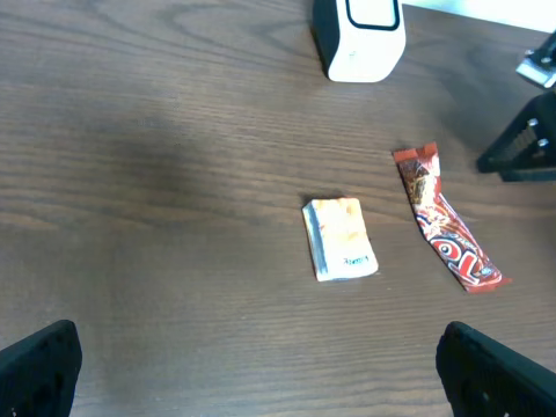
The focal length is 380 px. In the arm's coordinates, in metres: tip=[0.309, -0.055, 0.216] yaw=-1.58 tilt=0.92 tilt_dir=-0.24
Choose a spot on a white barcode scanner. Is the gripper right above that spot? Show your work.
White barcode scanner: pixel (357, 24)
Where the gripper would land: (171, 368)
Error right in the picture ≈ 0.155 m
Error up in the picture ≈ 0.344 m
Picture right, in the arm's axes = (cos(yaw), sin(yaw)) = (cos(-1.58), sin(-1.58)) = (-0.009, -1.000)
Picture up, in the arm's axes = (-sin(yaw), cos(yaw)) = (1.000, -0.009)
Move = error right × picture right + error up × picture up = 0.155 × (-0.009, -1.000) + 0.344 × (1.000, -0.009) = (0.343, -0.158) m
Target = tip + move = (0.309, -0.055) + (0.343, -0.158) = (0.652, -0.213) m
Length of the move = √(0.343² + (-0.158)²) = 0.378 m
Lined up (within 0.02 m)? 0.378 ≥ 0.02, so no
